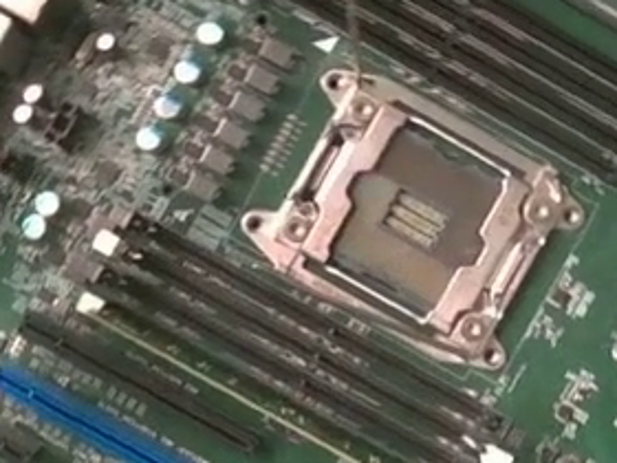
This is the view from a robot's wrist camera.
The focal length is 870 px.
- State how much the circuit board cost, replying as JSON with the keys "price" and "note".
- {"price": null, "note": "The photo doesn't show what the circuit board cost, so I can't tell."}
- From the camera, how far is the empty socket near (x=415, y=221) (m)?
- 0.31 metres.
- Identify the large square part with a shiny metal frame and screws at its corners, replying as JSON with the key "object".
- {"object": "processor socket"}
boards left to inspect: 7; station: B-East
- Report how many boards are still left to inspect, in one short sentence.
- There are 7 boards left to inspect.
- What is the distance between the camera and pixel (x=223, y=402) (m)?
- 0.31 metres.
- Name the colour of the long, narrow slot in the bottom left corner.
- Bright blue
